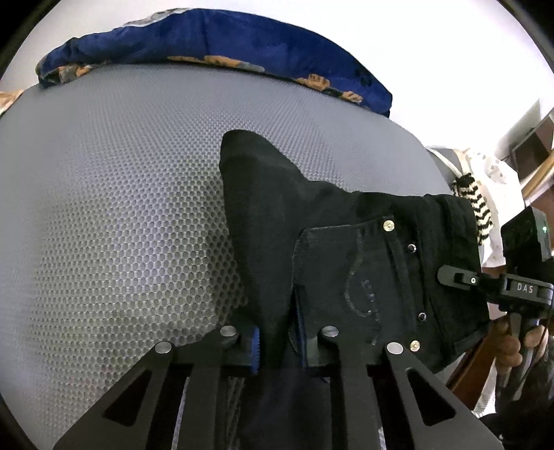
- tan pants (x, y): not in frame
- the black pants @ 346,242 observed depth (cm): 16.4
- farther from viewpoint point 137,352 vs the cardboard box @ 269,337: cardboard box not visible
